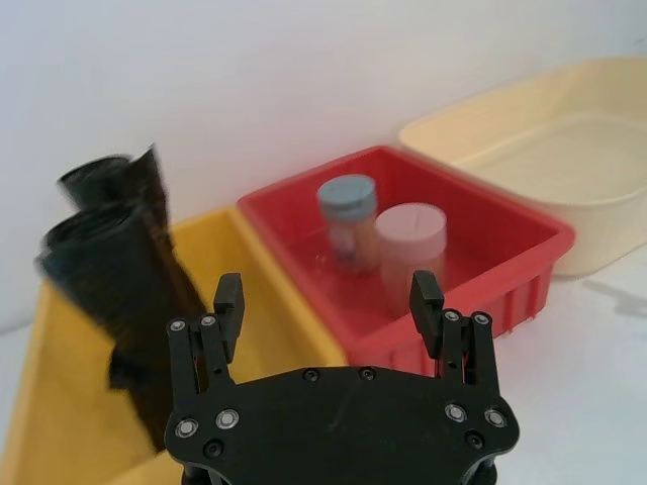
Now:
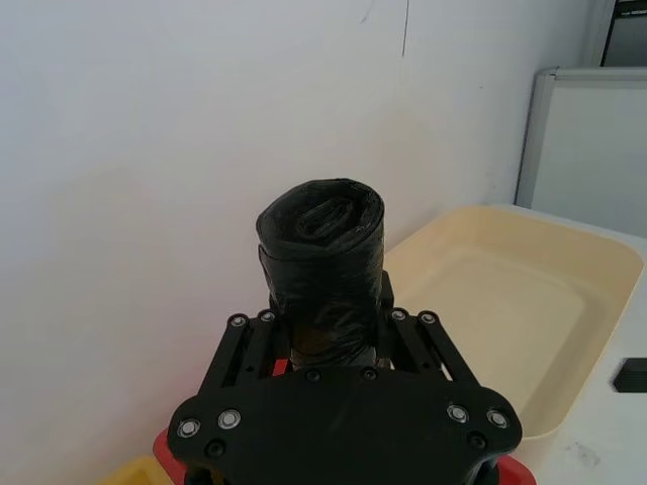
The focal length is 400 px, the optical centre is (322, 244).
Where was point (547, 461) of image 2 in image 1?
[604, 287]
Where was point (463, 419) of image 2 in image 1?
on the gripper
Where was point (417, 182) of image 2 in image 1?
[512, 41]
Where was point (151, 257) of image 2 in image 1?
[226, 63]
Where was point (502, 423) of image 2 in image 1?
on the gripper
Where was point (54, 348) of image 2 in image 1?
[153, 125]
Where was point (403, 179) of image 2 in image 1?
[494, 34]
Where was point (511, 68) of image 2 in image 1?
out of view
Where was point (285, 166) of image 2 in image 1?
out of view
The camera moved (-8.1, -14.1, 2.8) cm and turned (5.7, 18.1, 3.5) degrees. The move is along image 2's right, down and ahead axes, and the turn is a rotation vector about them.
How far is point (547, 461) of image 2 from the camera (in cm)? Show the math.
In image 1: (604, 287)
Lens distortion: small
With the camera's turn undone = (604, 287) rotated by (-5.7, -18.1, -3.5) degrees = (450, 307)
Parallax in y = 307 - 461 = -154 px
Pixels from centre = 307 - 244 = 63 px
Depth = (focal length * move down - pixels from centre * move ahead) / parallax = (400 * (-14.1) - 63 * 2.8) / (-154) = (-5640 - 176.4) / (-154) = -5816.4 / (-154) = 37.8 cm
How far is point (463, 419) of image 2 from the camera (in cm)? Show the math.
In image 1: it moves with the camera, so can't triangulate
Depth ≈ 10.4 cm
